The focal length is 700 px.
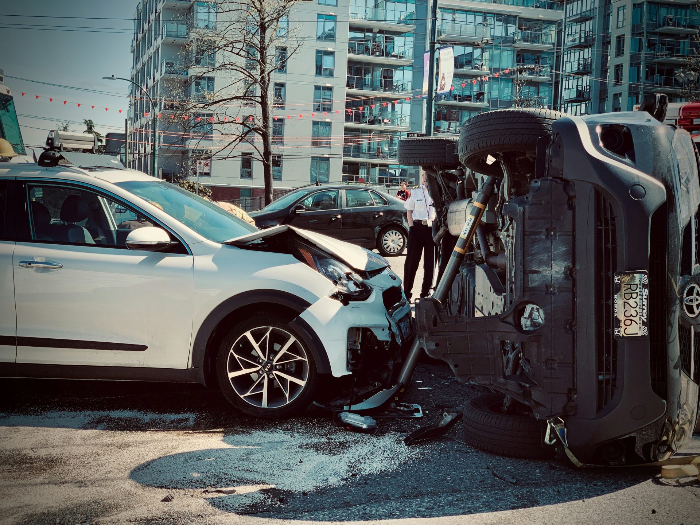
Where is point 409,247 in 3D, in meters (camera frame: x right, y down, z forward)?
(0.81, -0.20, 9.41)

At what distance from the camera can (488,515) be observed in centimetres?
315

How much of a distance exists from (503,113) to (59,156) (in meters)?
3.17

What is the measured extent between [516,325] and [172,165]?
55582mm

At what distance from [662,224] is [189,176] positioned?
153 ft

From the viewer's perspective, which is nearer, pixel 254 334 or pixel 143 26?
pixel 254 334

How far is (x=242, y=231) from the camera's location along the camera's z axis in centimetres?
522

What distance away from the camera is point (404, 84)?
57219 mm

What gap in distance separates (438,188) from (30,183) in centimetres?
346

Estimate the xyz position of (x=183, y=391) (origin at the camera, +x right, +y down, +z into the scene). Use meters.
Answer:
(-1.26, 0.98, 5.28)

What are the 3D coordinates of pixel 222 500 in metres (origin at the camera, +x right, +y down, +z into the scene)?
(-0.61, 1.13, 3.31)

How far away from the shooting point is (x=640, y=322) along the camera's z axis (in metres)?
3.16

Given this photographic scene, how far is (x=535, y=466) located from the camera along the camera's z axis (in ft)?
12.3

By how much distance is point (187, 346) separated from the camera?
4.47 m

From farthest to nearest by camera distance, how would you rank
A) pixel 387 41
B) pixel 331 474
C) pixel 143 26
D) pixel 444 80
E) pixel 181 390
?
pixel 143 26 → pixel 387 41 → pixel 444 80 → pixel 181 390 → pixel 331 474

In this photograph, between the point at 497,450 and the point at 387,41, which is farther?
the point at 387,41

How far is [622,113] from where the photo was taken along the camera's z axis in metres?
3.46

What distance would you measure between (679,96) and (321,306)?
54677mm

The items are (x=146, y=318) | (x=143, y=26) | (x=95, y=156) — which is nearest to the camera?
(x=146, y=318)

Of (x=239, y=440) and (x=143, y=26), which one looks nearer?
(x=239, y=440)

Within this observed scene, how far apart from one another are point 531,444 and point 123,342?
259 centimetres

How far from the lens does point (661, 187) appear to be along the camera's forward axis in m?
3.20

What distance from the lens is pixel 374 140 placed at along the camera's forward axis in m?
55.2
